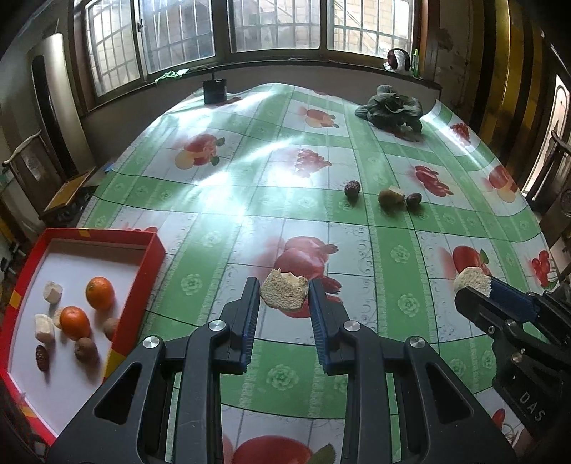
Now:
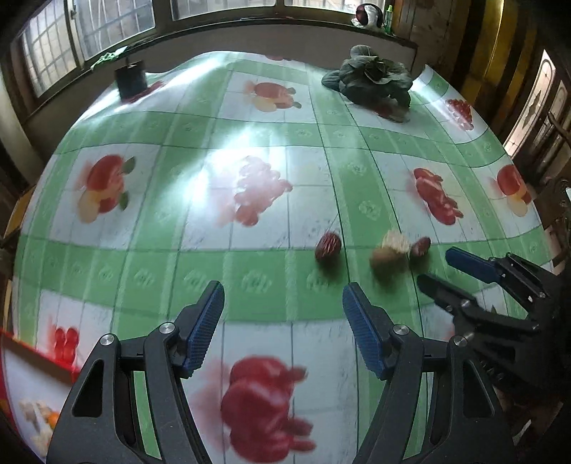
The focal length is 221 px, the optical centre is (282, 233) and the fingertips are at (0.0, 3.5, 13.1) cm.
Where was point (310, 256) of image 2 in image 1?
[341, 193]
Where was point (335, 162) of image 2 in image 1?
[359, 156]
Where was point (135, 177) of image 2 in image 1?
[224, 149]
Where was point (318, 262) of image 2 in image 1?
[346, 196]
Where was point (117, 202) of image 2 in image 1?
[209, 161]
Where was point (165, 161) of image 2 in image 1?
[246, 144]
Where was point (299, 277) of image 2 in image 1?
[334, 202]
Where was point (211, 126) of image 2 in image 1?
[277, 130]
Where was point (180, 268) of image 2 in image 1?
[258, 193]
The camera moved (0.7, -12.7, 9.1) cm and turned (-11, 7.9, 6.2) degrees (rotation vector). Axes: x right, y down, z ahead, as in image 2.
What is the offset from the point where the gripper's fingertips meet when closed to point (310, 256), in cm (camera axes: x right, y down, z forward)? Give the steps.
Match in image 1: (341, 193)
Lens distortion: small
Without the rotation = (341, 193) rotated by (11, -7.9, -6.2) degrees = (305, 144)
Shift in y = 144 − 256 = -112 px
Pixels from centre = 144 − 233 = -89 px
Depth = (focal length × move down − pixels from centre × move ahead) ÷ shift = (221 × (-12.7) − (-89) × 9.1) ÷ (-112) = (-2806.7 − (-809.9)) ÷ (-112) = -1996.8 ÷ (-112) = 17.8 cm
Right of the camera = (x − centre x) × depth ÷ focal length = (310 − 282) × 17.8 ÷ 221 = 2.3 cm
Down from the camera = (y − centre y) × depth ÷ focal length = (256 − 233) × 17.8 ÷ 221 = 1.9 cm
Offset = (right, down, depth) − fingertips = (2.3, 1.9, 17.8) − (0.0, 3.5, 13.1) = (2.3, -1.6, 4.7) cm
Between the fingers? no
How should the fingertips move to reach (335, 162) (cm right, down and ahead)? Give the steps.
Match in image 1: (359, 156)
Lens distortion: too large to triangulate
Depth by eye ≈ 23.7 cm
Right of the camera ≈ 6.0 cm
Down from the camera ≈ -8.1 cm
Offset = (right, down, depth) − fingertips = (6.0, -8.1, 23.7) − (0.0, 3.5, 13.1) = (6.0, -11.6, 10.6) cm
Between the fingers? no
